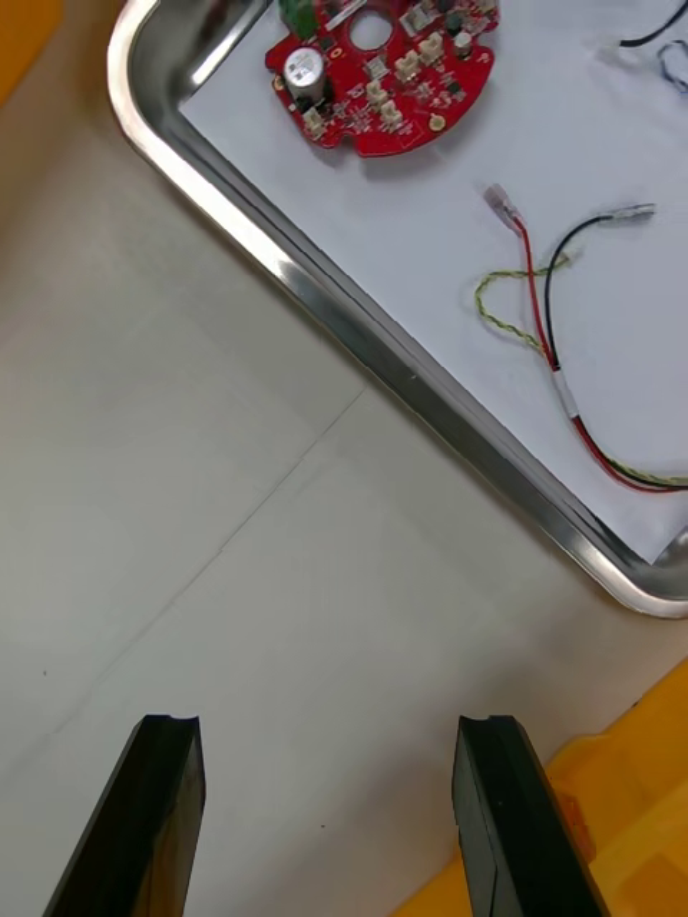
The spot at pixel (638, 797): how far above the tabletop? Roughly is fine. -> It's 49 millimeters up.
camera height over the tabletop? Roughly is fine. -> The camera is at 263 millimeters.
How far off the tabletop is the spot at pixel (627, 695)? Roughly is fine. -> Its height is 0 millimeters.
